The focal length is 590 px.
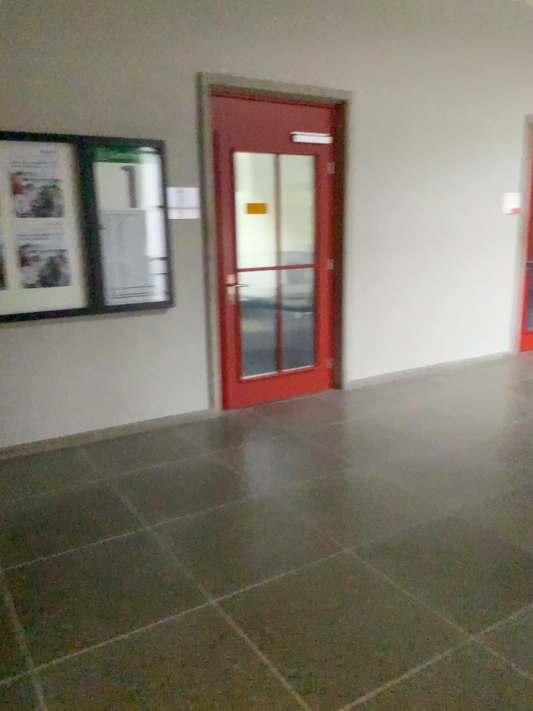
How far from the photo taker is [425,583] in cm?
240

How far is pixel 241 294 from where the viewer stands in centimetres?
490

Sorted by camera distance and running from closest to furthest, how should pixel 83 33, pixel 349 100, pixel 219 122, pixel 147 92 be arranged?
1. pixel 83 33
2. pixel 147 92
3. pixel 219 122
4. pixel 349 100

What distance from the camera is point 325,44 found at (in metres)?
4.50

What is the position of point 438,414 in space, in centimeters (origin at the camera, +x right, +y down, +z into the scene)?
(132, 50, 448)

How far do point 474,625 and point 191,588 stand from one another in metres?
1.09

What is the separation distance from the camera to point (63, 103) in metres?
3.63

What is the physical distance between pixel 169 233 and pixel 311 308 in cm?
140

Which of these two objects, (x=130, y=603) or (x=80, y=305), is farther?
(x=80, y=305)

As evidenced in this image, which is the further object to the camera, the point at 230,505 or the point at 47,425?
the point at 47,425

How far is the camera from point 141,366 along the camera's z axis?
420cm

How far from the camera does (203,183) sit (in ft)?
13.8

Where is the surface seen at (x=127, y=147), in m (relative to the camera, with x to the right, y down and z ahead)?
(-0.90, -1.32, 3.88)

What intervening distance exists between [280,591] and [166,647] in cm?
51

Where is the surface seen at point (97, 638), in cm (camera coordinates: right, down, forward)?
(-60, 104, 210)

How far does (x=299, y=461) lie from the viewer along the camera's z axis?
365 centimetres

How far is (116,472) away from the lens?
3521 mm

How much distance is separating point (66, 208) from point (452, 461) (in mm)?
2880

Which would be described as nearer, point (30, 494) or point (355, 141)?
point (30, 494)

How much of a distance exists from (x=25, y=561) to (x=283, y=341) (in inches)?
111

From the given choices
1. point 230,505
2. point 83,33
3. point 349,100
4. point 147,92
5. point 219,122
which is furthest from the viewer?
point 349,100

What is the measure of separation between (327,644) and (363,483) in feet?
4.40

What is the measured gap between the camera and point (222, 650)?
2.04 meters
